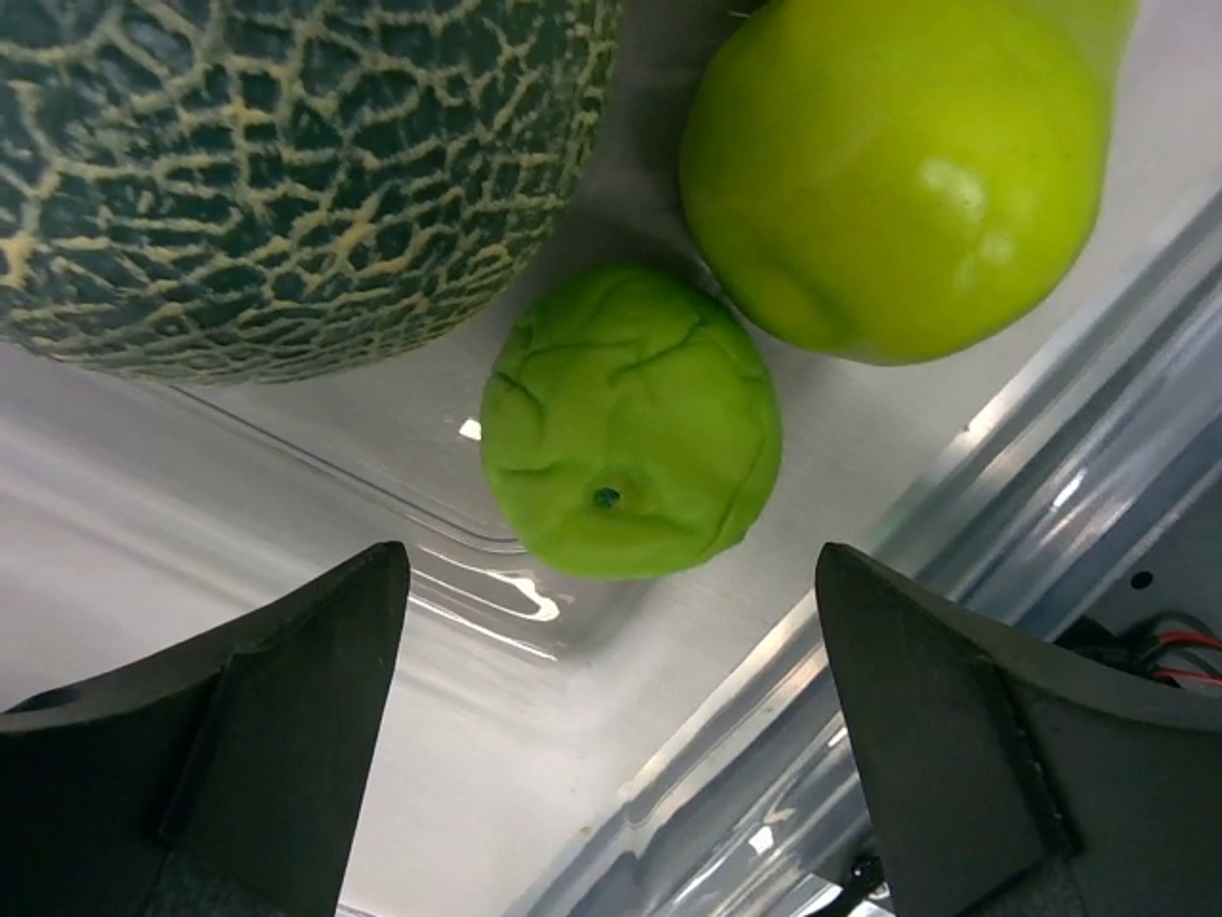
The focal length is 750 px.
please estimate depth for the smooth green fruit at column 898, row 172 The z-distance from the camera to the smooth green fruit at column 898, row 172 is 11.2 centimeters.
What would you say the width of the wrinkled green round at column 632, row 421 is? The physical width of the wrinkled green round at column 632, row 421 comes out to 6.0 centimeters.
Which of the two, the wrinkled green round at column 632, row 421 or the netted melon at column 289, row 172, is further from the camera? Seen from the camera, of the wrinkled green round at column 632, row 421 and the netted melon at column 289, row 172 the further one is the wrinkled green round.
